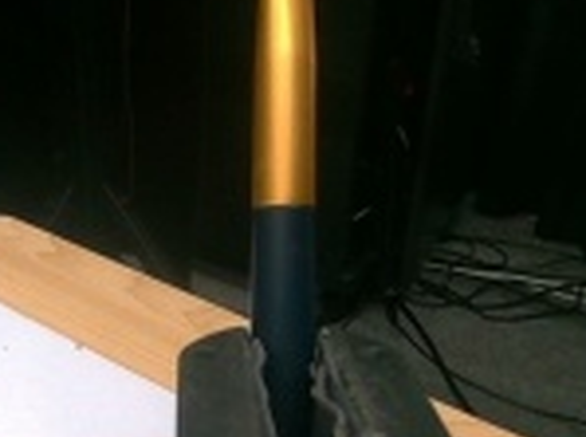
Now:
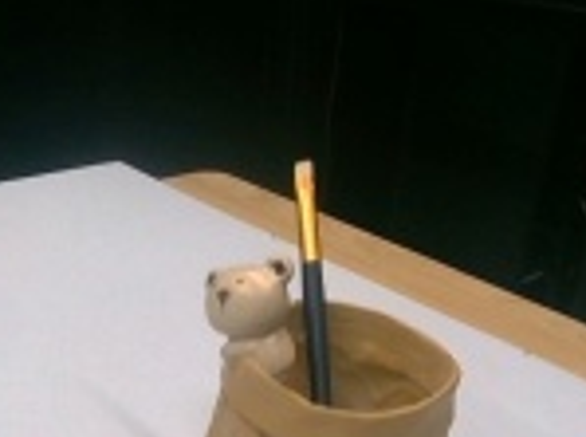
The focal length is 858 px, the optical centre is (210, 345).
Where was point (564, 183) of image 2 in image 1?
[384, 114]
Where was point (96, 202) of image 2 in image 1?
out of view
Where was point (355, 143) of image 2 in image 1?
[161, 90]
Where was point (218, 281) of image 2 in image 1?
out of view
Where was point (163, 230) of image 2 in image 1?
out of view
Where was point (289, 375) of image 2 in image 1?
out of view
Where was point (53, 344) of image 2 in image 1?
out of view
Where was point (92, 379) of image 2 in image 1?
out of view
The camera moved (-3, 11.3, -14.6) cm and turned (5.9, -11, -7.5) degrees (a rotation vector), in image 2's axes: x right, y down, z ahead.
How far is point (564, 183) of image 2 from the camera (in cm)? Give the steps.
Same point in image 1: (384, 114)
Lens distortion: small
Corrected for the turn = (384, 114) rotated by (-5.9, 11, 7.5) degrees = (583, 232)
Parallax in y = 232 - 183 = 49 px
Pixels from centre = 232 - 345 = -113 px
Depth = (focal length × move down - pixels from centre × move ahead) / parallax = (858 × 11.3 - (-113) × (-14.6)) / 49 = (9695.4 - 1649.8) / 49 = 8045.6 / 49 = 164.2 cm
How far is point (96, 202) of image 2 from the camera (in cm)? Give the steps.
Same point in image 1: out of view, so can't triangulate
Depth by eye ≈ 63.5 cm
